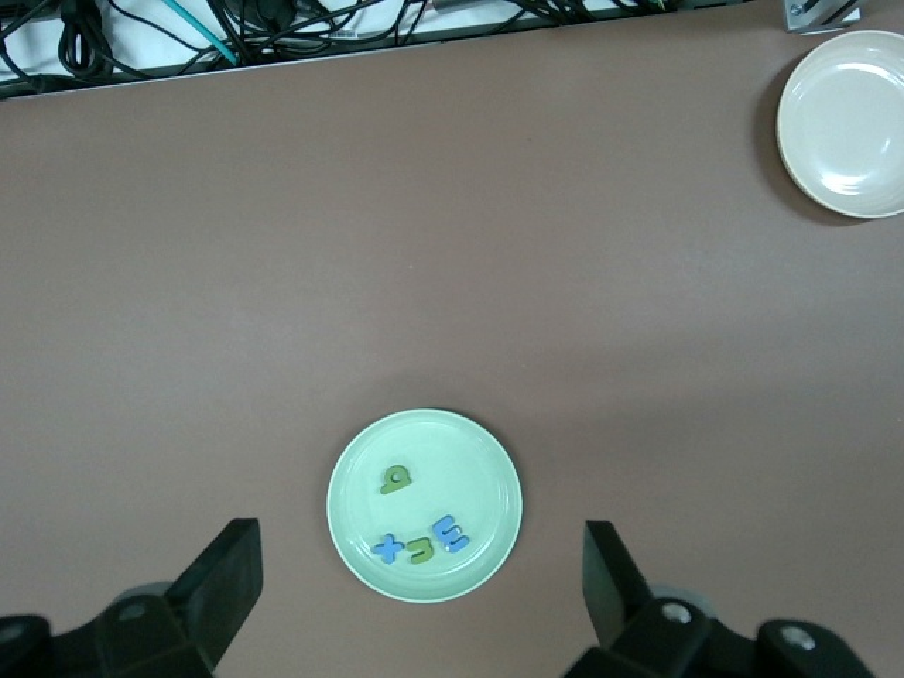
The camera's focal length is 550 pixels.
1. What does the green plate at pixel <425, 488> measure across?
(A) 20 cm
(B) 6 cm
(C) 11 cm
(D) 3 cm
(A)
